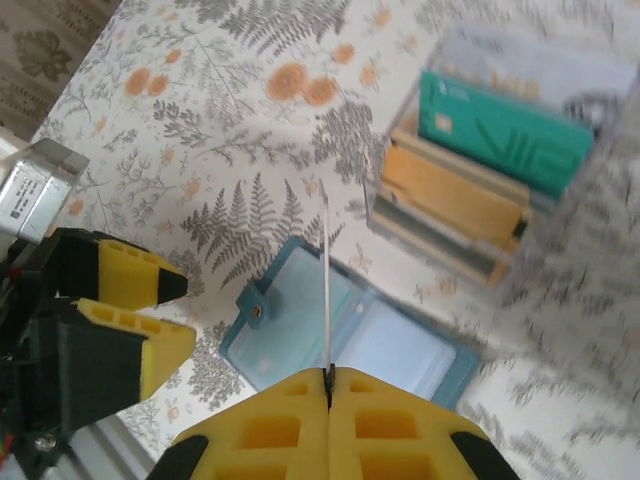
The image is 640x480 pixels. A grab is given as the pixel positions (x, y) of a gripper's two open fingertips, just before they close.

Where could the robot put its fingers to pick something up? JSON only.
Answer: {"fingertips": [[240, 330], [278, 283]]}

